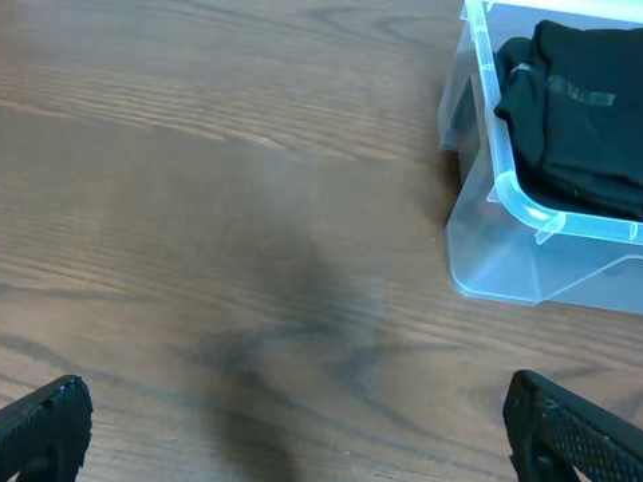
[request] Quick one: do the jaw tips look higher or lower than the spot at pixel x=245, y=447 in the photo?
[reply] higher
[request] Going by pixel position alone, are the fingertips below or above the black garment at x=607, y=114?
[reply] below
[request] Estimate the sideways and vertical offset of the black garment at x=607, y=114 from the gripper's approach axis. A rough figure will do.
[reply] right: 22 centimeters / up: 2 centimeters
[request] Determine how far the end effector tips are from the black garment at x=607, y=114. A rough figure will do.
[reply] 32 centimeters
